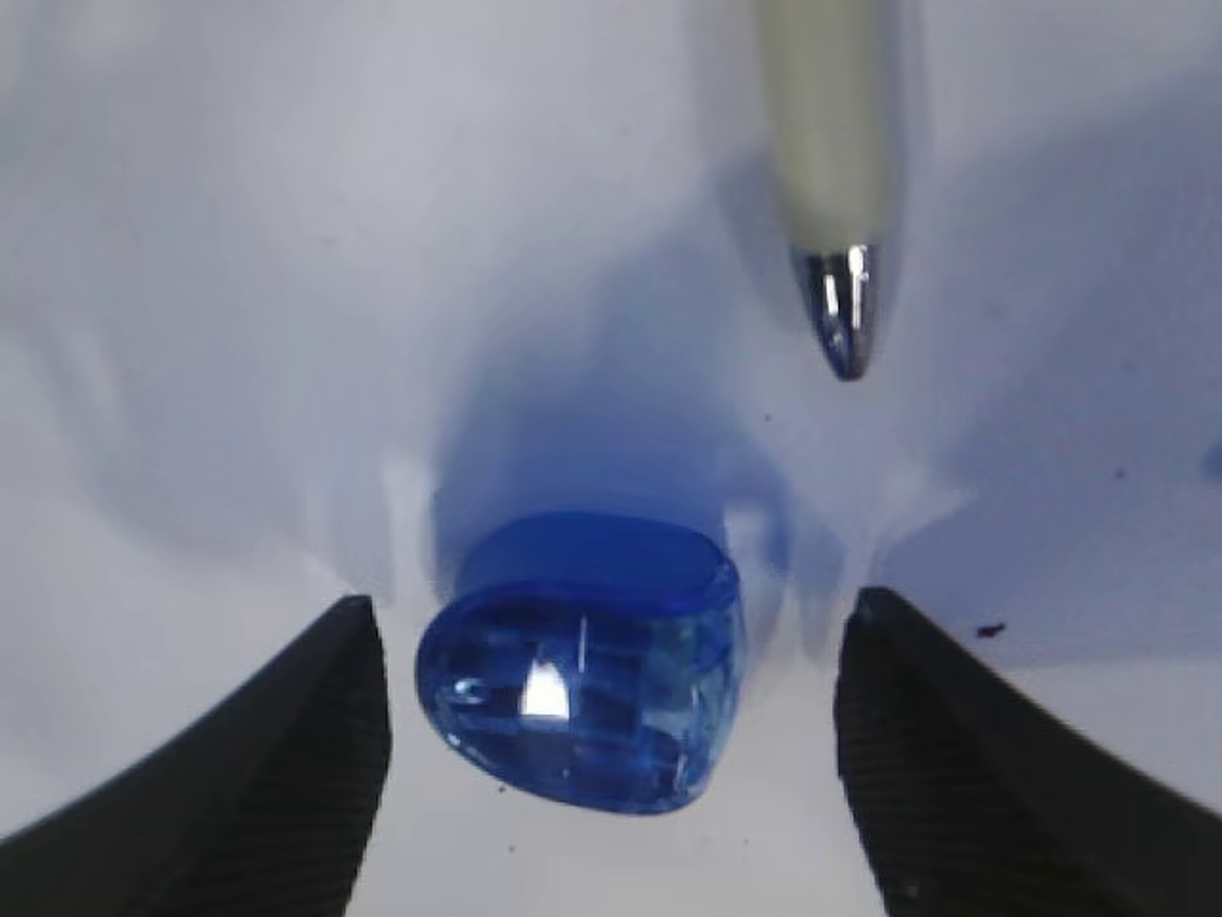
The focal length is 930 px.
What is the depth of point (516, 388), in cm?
12.0
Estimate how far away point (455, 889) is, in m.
0.164
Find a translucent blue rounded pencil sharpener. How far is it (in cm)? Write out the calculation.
Location: (579, 669)
Opposite edges: (430, 626), (737, 687)
Size in the image = √((737 − 430)² + (687 − 626)²) = 313 px
Actual size ≈ 3.8 cm
Distance = focal length × actual size ÷ size in the image = 930 × 3.8 ÷ 313 = 11.3 cm
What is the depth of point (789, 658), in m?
0.130
